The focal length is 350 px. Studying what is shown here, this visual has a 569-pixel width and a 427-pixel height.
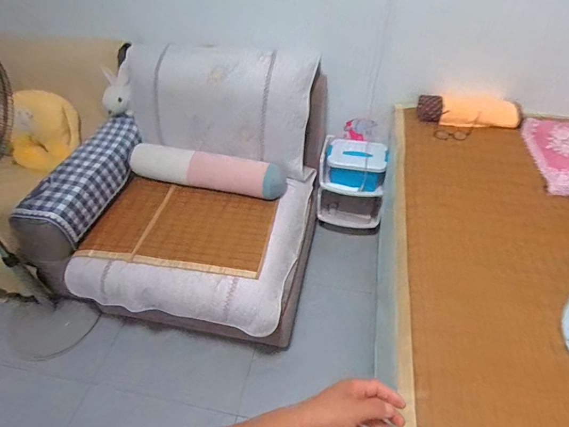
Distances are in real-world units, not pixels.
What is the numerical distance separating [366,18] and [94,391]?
1866mm

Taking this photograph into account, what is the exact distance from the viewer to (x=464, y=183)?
1.22 metres

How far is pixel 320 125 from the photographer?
153.6cm

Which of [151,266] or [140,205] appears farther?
[140,205]

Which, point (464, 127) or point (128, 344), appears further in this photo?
point (128, 344)

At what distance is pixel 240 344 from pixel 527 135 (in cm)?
142.6

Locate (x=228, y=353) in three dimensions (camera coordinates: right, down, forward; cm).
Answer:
(-24.1, 59.6, 148.6)

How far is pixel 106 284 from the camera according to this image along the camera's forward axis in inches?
50.08

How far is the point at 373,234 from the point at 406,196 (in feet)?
2.21

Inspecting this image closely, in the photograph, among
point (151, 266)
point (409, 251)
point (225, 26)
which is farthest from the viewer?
point (225, 26)

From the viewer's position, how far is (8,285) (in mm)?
1491

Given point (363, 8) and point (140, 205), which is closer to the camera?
point (363, 8)

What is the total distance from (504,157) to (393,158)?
39.5cm

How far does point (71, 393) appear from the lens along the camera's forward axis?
57.73 inches

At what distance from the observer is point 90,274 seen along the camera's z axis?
4.402ft

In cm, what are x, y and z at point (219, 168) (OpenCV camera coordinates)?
(-26.2, -18.0, 140.3)

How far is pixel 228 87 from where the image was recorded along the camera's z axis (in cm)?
141.9

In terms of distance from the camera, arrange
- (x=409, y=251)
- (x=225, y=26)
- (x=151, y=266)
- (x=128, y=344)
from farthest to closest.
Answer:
(x=128, y=344) > (x=225, y=26) > (x=151, y=266) > (x=409, y=251)

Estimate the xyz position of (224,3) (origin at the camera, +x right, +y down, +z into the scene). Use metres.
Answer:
(-0.228, -0.799, 1.323)

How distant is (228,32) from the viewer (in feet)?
4.47

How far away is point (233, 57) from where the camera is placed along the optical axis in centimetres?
139.1

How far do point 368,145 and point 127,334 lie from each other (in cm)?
138.5

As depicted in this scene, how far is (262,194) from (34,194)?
33.48 inches
